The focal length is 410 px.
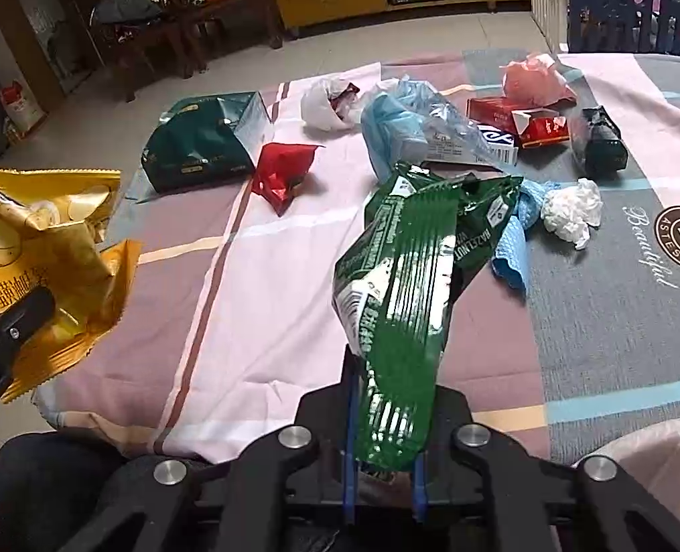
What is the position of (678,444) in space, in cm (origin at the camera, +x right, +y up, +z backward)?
(20.4, -11.0, -17.5)

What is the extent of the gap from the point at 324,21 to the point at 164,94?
1109mm

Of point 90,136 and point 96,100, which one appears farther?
point 96,100

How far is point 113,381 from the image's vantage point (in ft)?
1.094

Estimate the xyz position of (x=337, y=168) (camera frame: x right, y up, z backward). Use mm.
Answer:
(-3, 115, -433)

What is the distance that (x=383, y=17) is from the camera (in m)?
2.071

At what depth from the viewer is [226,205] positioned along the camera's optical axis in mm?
446

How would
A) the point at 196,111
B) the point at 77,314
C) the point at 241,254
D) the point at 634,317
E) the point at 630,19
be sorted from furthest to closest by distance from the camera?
the point at 630,19
the point at 196,111
the point at 241,254
the point at 634,317
the point at 77,314

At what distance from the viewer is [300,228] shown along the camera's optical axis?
390mm

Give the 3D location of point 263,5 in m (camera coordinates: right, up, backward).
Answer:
(-0.485, 1.543, -1.982)

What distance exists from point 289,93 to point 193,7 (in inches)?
84.33

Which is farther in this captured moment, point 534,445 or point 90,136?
point 90,136

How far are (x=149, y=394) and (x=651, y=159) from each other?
0.532 meters

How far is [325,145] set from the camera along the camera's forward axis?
468mm

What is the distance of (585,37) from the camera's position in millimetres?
1143

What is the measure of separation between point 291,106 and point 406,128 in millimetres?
274

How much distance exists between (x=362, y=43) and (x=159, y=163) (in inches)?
71.06

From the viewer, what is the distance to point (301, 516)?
0.214 feet

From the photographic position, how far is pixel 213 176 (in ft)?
1.558

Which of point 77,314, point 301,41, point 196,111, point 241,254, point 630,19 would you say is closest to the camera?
point 77,314

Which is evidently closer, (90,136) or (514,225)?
(514,225)

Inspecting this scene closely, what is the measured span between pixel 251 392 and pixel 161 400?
9.1 cm

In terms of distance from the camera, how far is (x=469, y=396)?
0.820 ft
